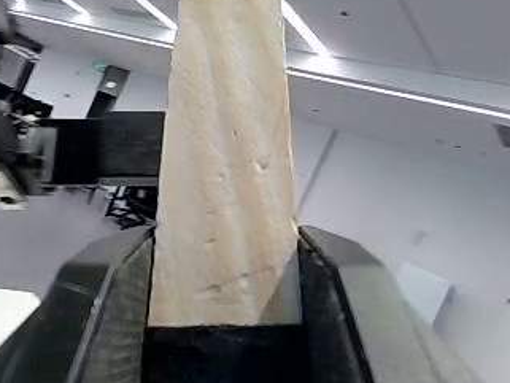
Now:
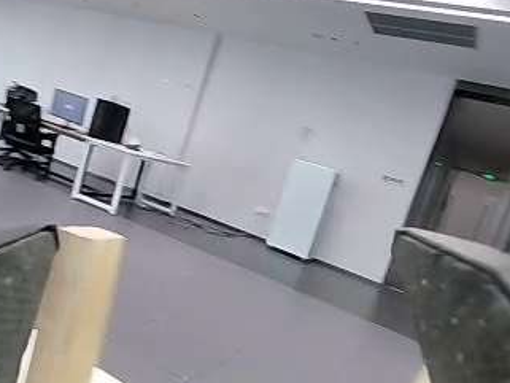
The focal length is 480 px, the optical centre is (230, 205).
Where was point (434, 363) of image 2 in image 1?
on the gripper
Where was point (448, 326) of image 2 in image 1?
on the gripper
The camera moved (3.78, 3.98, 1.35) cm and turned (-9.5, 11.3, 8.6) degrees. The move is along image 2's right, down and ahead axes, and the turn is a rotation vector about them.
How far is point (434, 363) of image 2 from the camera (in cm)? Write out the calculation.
Same point in image 1: it moves with the camera, so can't triangulate
Depth by eye ≈ 7.8 cm
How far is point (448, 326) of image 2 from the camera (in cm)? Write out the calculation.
Same point in image 1: it moves with the camera, so can't triangulate
Depth by eye ≈ 7.5 cm
